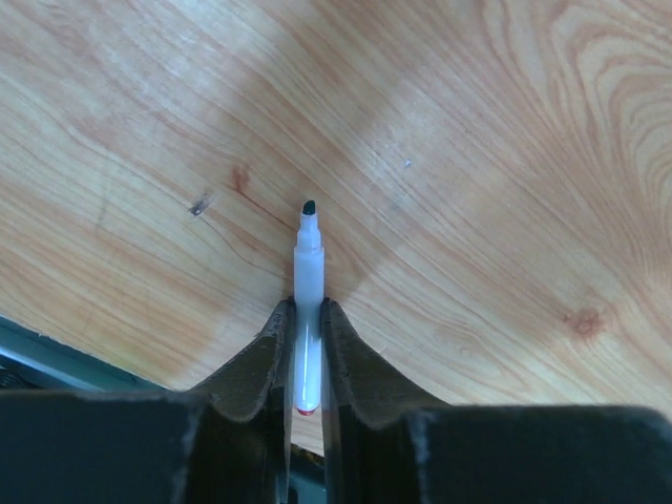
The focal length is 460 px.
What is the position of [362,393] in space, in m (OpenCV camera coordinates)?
(0.004, 0.024, 0.077)

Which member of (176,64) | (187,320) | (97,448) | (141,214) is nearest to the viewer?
(97,448)

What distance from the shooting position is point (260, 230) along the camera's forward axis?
13.3 centimetres

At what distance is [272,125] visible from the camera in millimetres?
117

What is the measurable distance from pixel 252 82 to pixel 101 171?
48mm

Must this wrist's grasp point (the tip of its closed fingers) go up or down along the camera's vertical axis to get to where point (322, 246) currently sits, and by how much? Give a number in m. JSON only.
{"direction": "up", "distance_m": 0.021}

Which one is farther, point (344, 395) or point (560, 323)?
point (560, 323)

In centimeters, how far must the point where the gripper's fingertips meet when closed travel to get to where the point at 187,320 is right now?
4.1

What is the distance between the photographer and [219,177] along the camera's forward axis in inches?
4.86

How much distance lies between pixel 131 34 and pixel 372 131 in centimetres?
6.2

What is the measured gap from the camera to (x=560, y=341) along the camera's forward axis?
0.170m

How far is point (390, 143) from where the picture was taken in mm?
122

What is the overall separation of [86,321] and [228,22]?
0.346ft

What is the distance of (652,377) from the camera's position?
0.607 feet

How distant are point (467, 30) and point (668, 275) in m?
0.111

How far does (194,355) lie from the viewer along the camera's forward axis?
0.521 ft

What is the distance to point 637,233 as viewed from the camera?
5.74 inches

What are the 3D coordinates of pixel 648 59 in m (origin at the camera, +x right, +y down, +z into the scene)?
(0.078, -0.048, 0.117)

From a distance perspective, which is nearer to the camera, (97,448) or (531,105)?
(97,448)

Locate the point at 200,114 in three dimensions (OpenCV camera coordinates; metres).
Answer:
(-0.035, -0.035, 0.114)

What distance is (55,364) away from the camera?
15.5 cm

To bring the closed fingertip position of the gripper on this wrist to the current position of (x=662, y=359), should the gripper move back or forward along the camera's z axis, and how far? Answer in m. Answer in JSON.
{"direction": "forward", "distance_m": 0.031}

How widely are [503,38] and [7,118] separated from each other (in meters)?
0.124

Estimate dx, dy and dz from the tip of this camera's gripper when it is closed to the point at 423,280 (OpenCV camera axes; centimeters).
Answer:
(3.7, -0.9, 0.0)

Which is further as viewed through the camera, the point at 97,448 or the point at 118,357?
the point at 118,357

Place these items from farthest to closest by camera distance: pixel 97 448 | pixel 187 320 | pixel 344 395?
pixel 187 320, pixel 344 395, pixel 97 448
